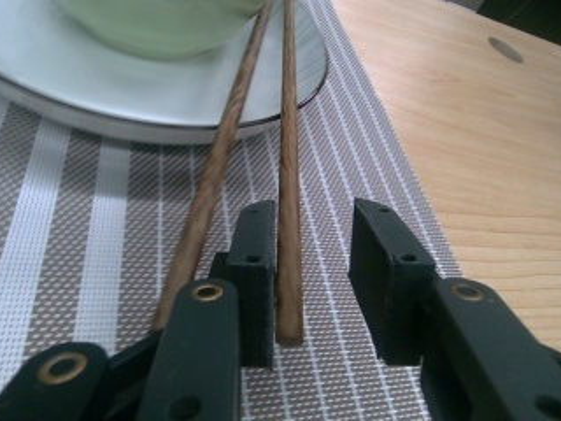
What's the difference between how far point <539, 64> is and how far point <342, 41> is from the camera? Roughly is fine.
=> Around 17 cm deeper.
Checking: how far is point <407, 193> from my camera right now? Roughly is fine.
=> The depth is 21 cm.
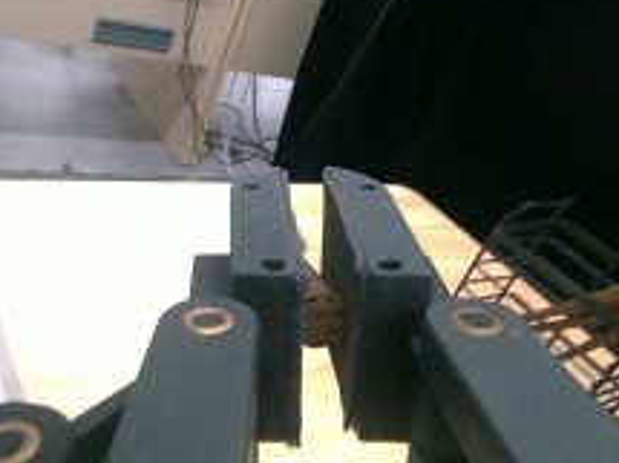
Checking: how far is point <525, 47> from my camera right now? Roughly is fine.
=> The depth is 143 cm.
